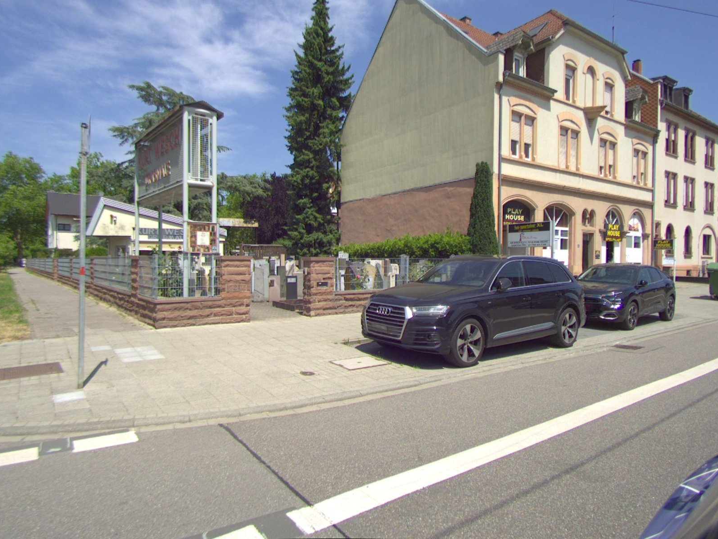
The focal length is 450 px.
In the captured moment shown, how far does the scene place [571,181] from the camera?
23593mm

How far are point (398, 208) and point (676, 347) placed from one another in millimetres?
17621

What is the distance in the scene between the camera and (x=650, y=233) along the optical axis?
2911 cm

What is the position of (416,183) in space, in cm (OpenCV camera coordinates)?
(305, -448, 2416)

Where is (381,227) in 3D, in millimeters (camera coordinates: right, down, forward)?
(1326, -2365, 26566)

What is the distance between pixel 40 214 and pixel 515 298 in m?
83.1

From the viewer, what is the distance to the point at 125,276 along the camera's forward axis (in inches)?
420

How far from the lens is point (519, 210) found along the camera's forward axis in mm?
21610

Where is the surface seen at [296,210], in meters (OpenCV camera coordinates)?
(-4.26, -3.85, 30.16)

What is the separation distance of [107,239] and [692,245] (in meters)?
39.2

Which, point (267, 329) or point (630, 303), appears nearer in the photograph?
point (267, 329)

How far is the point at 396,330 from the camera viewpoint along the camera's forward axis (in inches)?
266

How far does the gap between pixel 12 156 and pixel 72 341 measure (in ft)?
278

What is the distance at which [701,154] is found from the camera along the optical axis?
1327 inches

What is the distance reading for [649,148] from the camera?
94.2 feet

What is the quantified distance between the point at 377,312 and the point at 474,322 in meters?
1.50

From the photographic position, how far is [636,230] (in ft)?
93.0

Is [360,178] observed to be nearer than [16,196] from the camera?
Yes

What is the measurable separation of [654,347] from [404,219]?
17007 millimetres

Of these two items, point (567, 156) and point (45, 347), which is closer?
point (45, 347)

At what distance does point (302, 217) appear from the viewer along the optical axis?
2901 cm

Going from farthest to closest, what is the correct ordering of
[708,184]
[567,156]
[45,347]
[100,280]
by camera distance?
[708,184], [567,156], [100,280], [45,347]

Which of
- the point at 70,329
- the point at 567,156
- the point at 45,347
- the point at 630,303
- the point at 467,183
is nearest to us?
the point at 45,347
